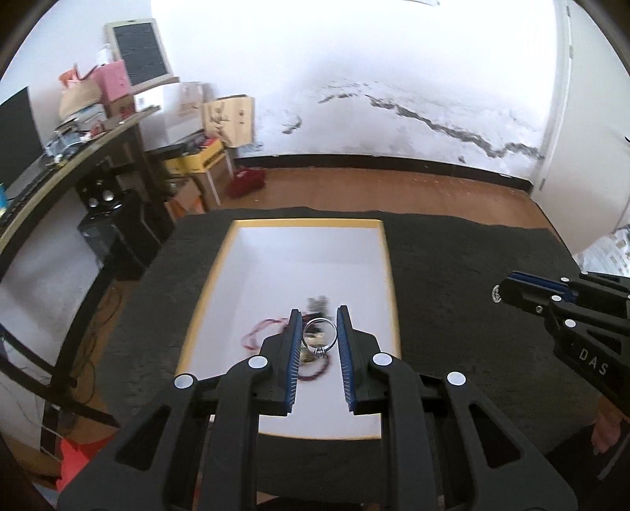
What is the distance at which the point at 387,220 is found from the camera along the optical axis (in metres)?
0.535

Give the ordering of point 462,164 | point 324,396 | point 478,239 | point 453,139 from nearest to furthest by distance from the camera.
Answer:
point 324,396, point 478,239, point 453,139, point 462,164

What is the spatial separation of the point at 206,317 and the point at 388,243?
368 mm

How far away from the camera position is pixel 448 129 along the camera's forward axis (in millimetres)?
1298

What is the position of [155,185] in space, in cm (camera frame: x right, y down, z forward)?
(-64.8, -27.8, 79.1)

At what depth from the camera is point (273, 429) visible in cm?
25.8

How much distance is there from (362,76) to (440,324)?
4.719 ft

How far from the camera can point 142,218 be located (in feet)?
2.924

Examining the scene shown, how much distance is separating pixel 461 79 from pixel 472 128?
0.360 m

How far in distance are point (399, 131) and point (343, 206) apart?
676 millimetres

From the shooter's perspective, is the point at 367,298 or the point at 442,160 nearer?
the point at 367,298

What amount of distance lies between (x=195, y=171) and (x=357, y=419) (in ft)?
4.306

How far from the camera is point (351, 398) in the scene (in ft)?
0.223

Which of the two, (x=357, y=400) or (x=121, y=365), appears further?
(x=121, y=365)

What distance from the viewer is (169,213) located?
1.007 m

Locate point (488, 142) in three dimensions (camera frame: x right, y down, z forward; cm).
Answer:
(124.0, -81.2, 127.4)

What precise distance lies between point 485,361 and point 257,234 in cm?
44.3

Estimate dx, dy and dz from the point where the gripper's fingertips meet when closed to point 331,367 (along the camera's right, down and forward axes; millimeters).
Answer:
(23, 127, 189)

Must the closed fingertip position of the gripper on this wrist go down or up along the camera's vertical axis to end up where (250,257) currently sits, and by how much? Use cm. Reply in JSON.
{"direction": "up", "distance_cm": 2.9}

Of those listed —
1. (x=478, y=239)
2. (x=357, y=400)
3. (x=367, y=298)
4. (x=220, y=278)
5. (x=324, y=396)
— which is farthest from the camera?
(x=478, y=239)

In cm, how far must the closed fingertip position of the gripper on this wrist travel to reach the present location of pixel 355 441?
24.2

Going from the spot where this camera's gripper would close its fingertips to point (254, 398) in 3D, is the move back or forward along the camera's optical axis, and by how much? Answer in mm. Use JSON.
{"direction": "back", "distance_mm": 68}

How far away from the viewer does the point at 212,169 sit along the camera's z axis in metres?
1.237

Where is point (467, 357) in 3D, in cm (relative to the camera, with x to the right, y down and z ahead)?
(24.0, 16.3, 30.3)

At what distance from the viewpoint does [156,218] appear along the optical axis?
0.987 metres

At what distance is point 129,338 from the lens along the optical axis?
1.142ft
